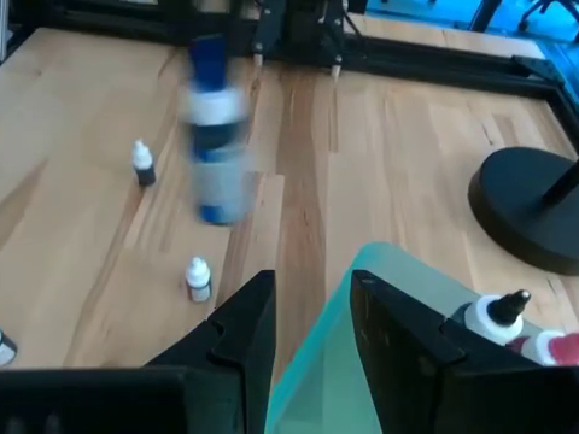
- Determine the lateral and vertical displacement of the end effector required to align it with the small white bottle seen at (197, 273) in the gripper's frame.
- 7.1 centimeters left, 8.2 centimeters down.
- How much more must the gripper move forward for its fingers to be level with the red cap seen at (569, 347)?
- 7.2 centimeters.
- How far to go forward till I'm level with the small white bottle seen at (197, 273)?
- 15.8 centimeters.
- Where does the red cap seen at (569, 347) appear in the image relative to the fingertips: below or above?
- Below.
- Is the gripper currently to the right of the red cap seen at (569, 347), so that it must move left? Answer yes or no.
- No.
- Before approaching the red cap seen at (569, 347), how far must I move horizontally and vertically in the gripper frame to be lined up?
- 14.2 centimeters right, 7.9 centimeters down.
